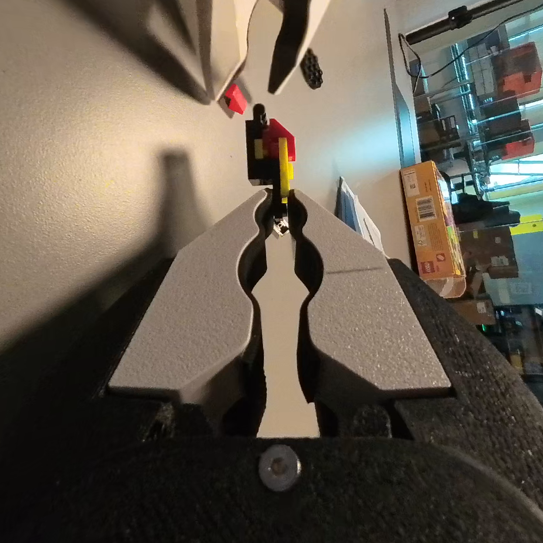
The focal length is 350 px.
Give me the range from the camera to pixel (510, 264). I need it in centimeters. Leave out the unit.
359.4

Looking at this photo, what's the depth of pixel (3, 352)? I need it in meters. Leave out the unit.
0.092

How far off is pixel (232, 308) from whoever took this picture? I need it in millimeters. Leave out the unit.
83

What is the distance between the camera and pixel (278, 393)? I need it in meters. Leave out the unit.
0.188

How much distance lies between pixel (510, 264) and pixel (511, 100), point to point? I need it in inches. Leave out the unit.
75.9

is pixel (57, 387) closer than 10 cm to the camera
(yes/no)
Yes.

